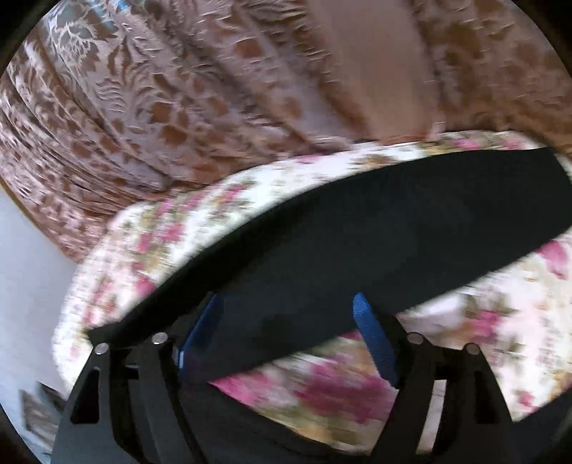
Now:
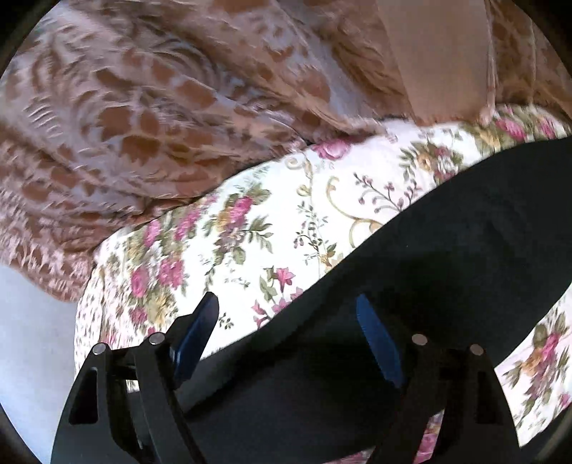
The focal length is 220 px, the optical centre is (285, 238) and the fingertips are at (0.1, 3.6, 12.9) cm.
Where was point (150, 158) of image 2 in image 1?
[178, 146]
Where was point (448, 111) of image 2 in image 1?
[402, 131]
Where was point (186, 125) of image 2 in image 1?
[208, 127]
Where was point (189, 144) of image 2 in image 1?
[208, 141]
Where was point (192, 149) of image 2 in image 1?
[209, 146]
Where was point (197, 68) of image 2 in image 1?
[222, 89]
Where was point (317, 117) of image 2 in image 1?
[300, 135]
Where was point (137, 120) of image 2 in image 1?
[176, 116]
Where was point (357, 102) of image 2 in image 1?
[333, 125]
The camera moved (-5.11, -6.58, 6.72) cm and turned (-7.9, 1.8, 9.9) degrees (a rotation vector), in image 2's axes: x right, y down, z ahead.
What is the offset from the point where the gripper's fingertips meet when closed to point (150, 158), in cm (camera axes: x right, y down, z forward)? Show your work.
In image 1: (178, 146)
Lens distortion: too large to triangulate
Estimated depth ≈ 21.4 cm
Right of the camera ≈ -16.2 cm
Down from the camera ≈ -9.6 cm
From the fingertips = (right, down, depth) - fingertips = (-16.2, -9.6, 21.4) - (0.1, 3.6, 12.9) = (-16.3, -13.2, 8.5) cm
Is that point where the fingertips would close? no
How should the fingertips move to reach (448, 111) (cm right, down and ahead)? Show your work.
In image 1: (402, 131)
Lens distortion: too large to triangulate
Estimated depth ≈ 15.3 cm
Right of the camera ≈ 17.2 cm
Down from the camera ≈ -13.4 cm
From the fingertips = (right, down, depth) - fingertips = (17.2, -13.4, 15.3) - (0.1, 3.6, 12.9) = (17.1, -17.0, 2.4) cm
Is that point where the fingertips would close? no
